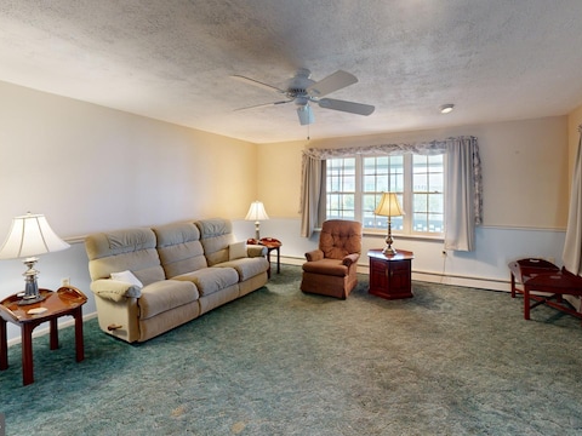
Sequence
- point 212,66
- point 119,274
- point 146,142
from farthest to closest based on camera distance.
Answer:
point 146,142 > point 119,274 > point 212,66

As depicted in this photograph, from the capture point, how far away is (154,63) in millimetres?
2512

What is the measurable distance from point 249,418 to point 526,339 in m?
2.61

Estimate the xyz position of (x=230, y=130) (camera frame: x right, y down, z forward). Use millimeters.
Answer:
(-934, -1427, 4916)

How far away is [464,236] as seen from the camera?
4.17 metres

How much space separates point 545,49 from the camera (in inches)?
77.0

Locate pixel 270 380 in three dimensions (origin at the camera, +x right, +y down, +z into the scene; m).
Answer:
(-0.13, 1.23, 2.25)

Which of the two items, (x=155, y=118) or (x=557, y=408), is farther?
(x=155, y=118)

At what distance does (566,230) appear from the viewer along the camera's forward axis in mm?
3385

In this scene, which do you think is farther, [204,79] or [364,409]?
[204,79]

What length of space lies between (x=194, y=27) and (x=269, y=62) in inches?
23.7

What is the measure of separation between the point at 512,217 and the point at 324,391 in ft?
12.2

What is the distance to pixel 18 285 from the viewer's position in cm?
316

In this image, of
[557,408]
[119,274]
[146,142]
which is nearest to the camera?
[557,408]

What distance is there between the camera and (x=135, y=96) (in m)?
3.35

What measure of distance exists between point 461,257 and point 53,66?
5.19 meters

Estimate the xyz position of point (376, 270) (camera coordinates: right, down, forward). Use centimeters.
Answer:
(122, 74, 400)

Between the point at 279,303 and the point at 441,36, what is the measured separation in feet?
10.6

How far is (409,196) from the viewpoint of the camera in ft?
15.6

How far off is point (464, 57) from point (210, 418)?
3.12m

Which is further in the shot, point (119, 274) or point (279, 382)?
point (119, 274)

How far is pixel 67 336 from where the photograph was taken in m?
3.22

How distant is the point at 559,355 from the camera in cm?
229
